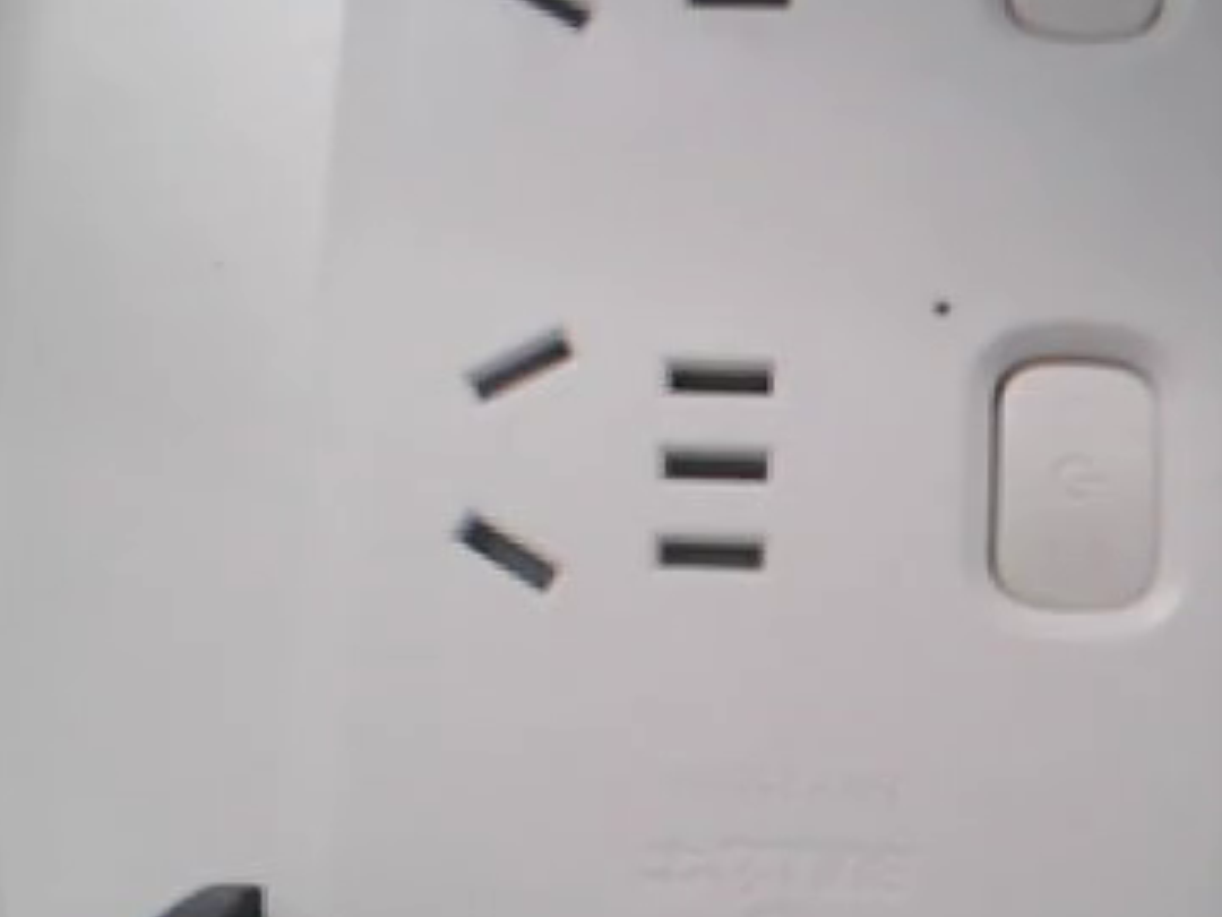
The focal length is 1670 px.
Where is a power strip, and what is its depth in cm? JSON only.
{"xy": [792, 782], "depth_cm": 11.0}
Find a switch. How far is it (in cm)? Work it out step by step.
Pixel: (1074, 422)
Edges: (1074, 361), (1074, 609)
Size in pixels = 609 − 361 = 248 px
Real size ≈ 1.7 cm
Distance = focal length × real size / size in pixels = 1670 × 1.7 / 248 = 11.4 cm
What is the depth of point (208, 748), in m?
0.14
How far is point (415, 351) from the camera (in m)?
0.12
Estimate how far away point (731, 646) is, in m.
0.11
